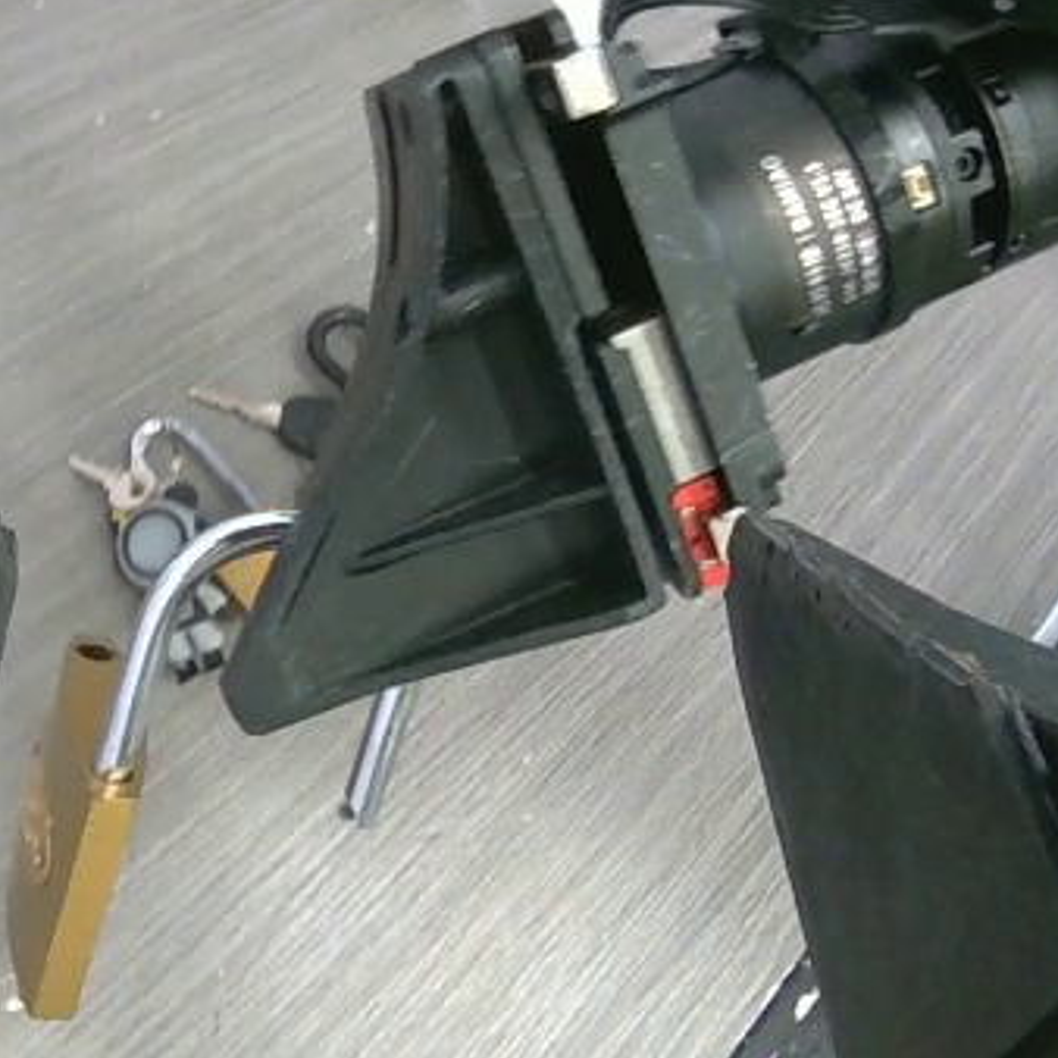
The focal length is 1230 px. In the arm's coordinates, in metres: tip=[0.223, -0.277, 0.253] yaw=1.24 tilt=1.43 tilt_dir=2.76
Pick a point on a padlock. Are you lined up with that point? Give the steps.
Padlock: pixel (67, 840)
Going straight down, the gripper lands at: (101, 870)
Offset right in the image ≈ -0.020 m
Offset up in the image ≈ -0.014 m (as if seen from straight overhead; perspective puts the point's pixel above the landing spot)
Image right, in the arm's axes = (cos(yaw), sin(yaw)) = (cos(1.24), sin(1.24)) = (0.325, 0.946)
Image up, in the arm's axes = (-sin(yaw), cos(yaw)) = (-0.946, 0.325)
Move = offset right · image right + offset up · image up = -0.020 · (0.325, 0.946) + (-0.014) · (-0.946, 0.325) = (0.007, -0.023) m
Target = tip + move = (0.223, -0.277) + (0.007, -0.023) = (0.230, -0.300) m
Length of the move = √(0.007² + (-0.023)²) = 0.024 m
Lined up (within 0.02 m)? 0.024 ≥ 0.02, so no
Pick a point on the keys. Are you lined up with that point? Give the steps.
Keys: pixel (154, 505)
Going straight down, the gripper lands at: (101, 870)
Offset right in the image ≈ 0.002 m
Offset up in the image ≈ 0.100 m
Image right, in the arm's axes = (cos(yaw), sin(yaw)) = (cos(1.24), sin(1.24)) = (0.325, 0.946)
Image up, in the arm's axes = (-sin(yaw), cos(yaw)) = (-0.946, 0.325)
Move = offset right · image right + offset up · image up = 0.002 · (0.325, 0.946) + 0.100 · (-0.946, 0.325) = (-0.094, 0.034) m
Target = tip + move = (0.223, -0.277) + (-0.094, 0.034) = (0.129, -0.243) m
Length of the move = √((-0.094)² + 0.034²) = 0.100 m
Lined up (within 0.02 m)? 0.100 ≥ 0.02, so no
